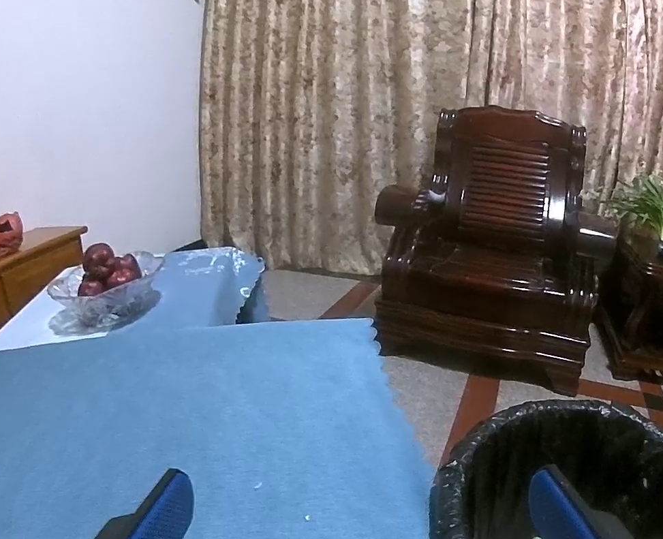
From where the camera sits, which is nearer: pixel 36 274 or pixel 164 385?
pixel 164 385

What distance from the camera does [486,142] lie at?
180.6cm

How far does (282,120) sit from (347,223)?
739 mm

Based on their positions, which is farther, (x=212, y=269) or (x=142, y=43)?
(x=142, y=43)

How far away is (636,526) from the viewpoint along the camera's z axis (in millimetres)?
342

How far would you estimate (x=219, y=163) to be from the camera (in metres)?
2.616

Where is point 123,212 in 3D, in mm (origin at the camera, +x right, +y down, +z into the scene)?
(-1152, -361, 2118)

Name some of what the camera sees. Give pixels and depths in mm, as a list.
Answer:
- blue tablecloth (224,432): 457 mm
- bin (448,500): 320 mm

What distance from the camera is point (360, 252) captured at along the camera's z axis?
2430mm

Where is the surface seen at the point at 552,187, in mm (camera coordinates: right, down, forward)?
(978, -408, 1675)

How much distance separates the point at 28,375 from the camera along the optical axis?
1.867ft

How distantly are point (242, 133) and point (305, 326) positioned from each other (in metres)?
2.101

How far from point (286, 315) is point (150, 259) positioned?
1.106m

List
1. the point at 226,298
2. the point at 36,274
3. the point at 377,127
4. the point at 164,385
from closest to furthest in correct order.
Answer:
the point at 164,385 < the point at 226,298 < the point at 36,274 < the point at 377,127

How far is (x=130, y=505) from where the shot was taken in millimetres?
345

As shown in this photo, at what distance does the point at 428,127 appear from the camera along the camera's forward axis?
2.023 meters

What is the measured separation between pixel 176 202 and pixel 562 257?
7.189 ft

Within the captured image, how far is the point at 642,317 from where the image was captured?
4.157ft
